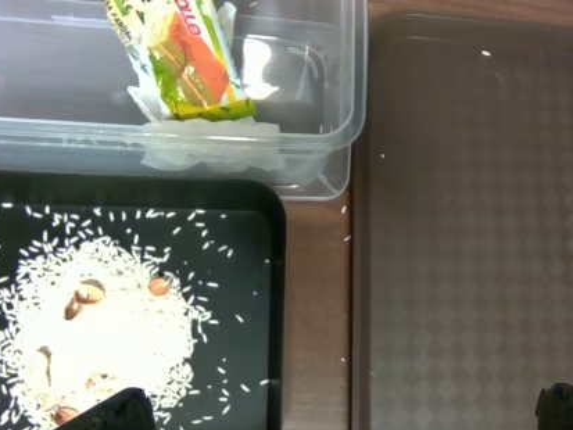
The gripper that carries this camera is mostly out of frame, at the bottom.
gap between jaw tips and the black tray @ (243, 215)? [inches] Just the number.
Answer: 9.5
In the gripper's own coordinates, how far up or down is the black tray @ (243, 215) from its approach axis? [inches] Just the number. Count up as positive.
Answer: -1.8
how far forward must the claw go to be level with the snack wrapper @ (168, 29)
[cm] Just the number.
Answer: 20.9
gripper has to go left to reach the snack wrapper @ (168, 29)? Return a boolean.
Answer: true
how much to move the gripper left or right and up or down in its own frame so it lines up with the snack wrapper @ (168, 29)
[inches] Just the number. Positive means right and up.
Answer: -3.9, 2.9
